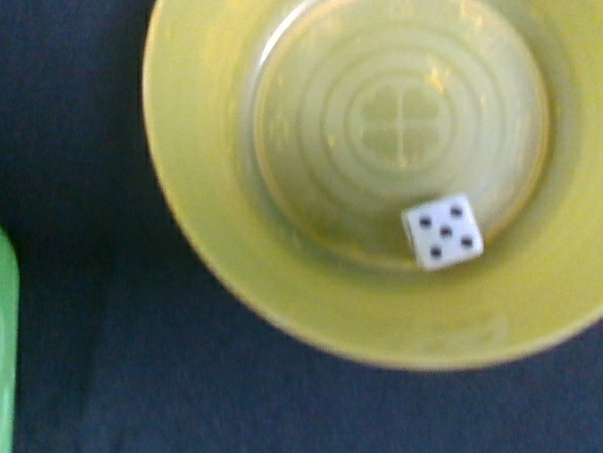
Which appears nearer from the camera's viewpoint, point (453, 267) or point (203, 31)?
point (203, 31)

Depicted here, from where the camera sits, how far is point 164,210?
182 mm

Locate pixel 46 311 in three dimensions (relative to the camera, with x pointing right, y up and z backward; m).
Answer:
(-0.073, -0.024, -0.183)

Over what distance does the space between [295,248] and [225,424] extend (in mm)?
54

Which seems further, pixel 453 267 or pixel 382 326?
pixel 453 267

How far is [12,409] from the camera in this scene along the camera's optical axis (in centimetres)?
17.1

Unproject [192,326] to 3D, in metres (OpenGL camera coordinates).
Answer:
(-0.031, -0.029, -0.182)

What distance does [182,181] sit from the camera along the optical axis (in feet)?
0.461

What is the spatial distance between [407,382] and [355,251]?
40mm

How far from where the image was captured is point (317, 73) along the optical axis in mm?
180

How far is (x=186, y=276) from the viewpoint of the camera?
0.182 metres

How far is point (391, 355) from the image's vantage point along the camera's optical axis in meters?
0.135

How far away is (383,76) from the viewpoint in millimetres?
180

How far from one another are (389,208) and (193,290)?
0.200 ft

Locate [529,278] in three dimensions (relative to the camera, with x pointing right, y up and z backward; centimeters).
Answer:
(5.7, -1.3, -15.9)

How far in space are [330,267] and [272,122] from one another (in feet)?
0.147

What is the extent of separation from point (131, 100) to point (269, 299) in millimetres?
80

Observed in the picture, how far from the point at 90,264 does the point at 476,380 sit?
11.5 centimetres

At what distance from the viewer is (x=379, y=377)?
180 millimetres

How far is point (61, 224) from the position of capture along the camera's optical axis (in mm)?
183

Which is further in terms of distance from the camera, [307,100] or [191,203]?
[307,100]
